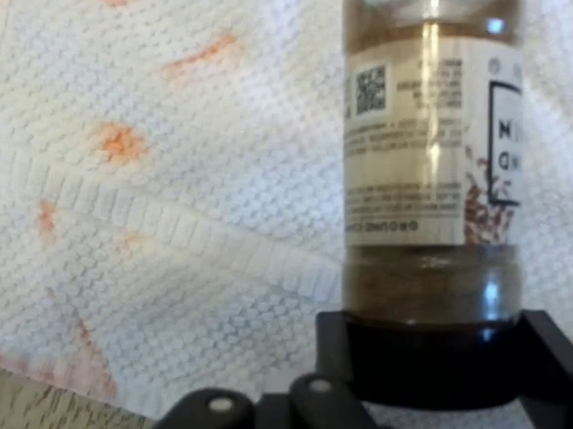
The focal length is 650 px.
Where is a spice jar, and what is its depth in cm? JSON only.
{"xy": [431, 12], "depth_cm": 15.3}
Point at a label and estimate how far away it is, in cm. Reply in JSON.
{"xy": [431, 150], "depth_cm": 15.4}
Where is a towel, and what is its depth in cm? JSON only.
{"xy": [130, 271], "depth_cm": 22.4}
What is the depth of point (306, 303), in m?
0.224
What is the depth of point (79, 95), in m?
0.219
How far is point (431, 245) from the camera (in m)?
0.155
